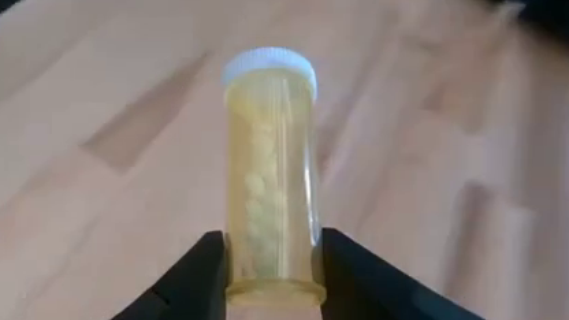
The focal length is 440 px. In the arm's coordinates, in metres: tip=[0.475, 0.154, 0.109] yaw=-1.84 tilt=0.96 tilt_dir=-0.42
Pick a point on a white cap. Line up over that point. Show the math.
White cap: at (268, 64)
Going straight down, the gripper lands at: (275, 247)
Gap right in the image ≈ -0.006 m
Gap up in the image ≈ 0.043 m
Image right, in the arm's axes = (cos(yaw), sin(yaw)) = (cos(-1.84), sin(-1.84)) = (-0.266, -0.964)
Image up, in the arm's axes = (-sin(yaw), cos(yaw)) = (0.964, -0.266)
Move = gap right × image right + gap up × image up = -0.006 × (-0.266, -0.964) + 0.043 × (0.964, -0.266) = (0.043, -0.006) m
Target = tip + move = (0.475, 0.154) + (0.043, -0.006) = (0.518, 0.148) m
Length of the move = √(0.043² + (-0.006)²) = 0.043 m
Lined up before the move (within 0.02 m)? 0.043 ≥ 0.02, so no
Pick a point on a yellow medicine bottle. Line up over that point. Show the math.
Yellow medicine bottle: at (268, 178)
Going straight down, the gripper lands at: (275, 247)
Gap right in the image ≈ -0.006 m
Gap up in the image ≈ 0.010 m
Image right, in the arm's axes = (cos(yaw), sin(yaw)) = (cos(-1.84), sin(-1.84)) = (-0.266, -0.964)
Image up, in the arm's axes = (-sin(yaw), cos(yaw)) = (0.964, -0.266)
Move = gap right × image right + gap up × image up = -0.006 × (-0.266, -0.964) + 0.010 × (0.964, -0.266) = (0.011, 0.003) m
Target = tip + move = (0.475, 0.154) + (0.011, 0.003) = (0.486, 0.157) m
Length of the move = √(0.011² + 0.003²) = 0.011 m
Lined up before the move (within 0.02 m)? 0.011 < 0.02, so yes
